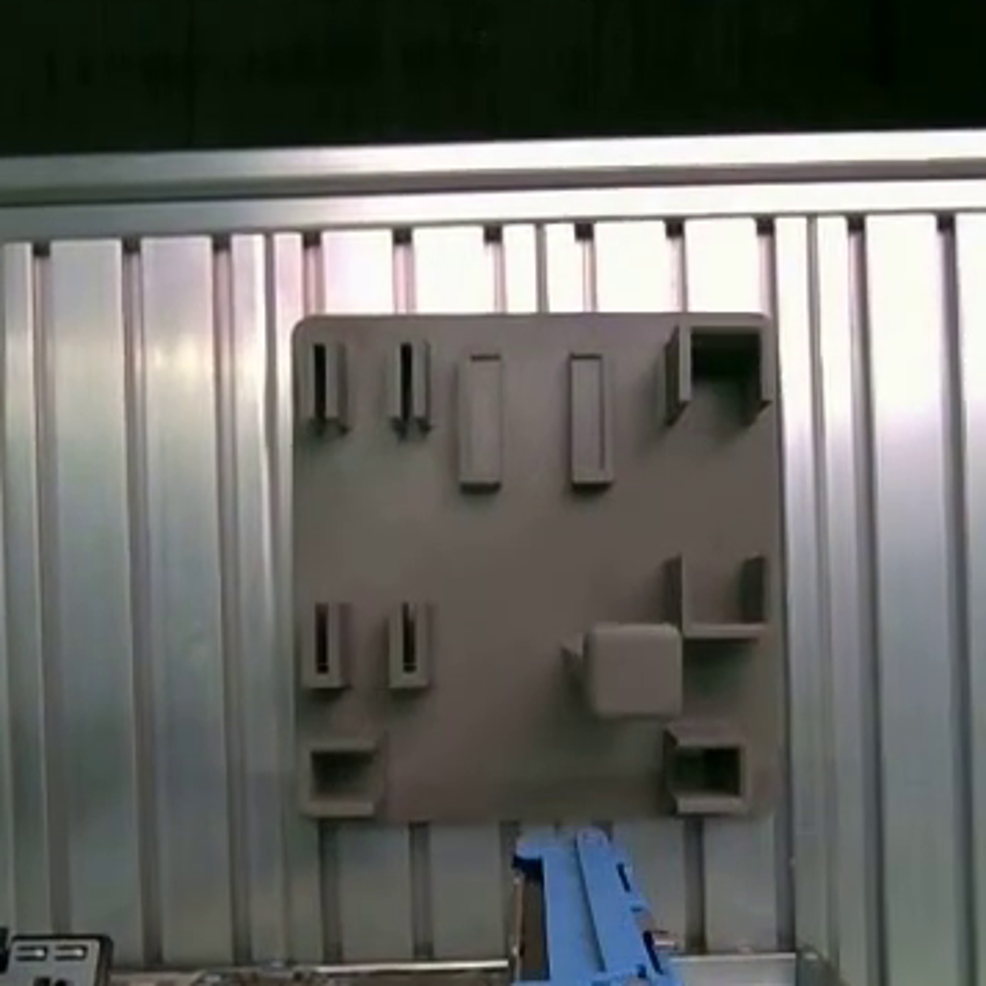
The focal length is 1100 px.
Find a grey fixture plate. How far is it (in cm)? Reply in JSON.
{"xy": [539, 498], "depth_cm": 46.4}
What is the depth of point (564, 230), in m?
0.475
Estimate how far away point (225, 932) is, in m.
0.476
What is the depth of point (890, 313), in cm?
47.8
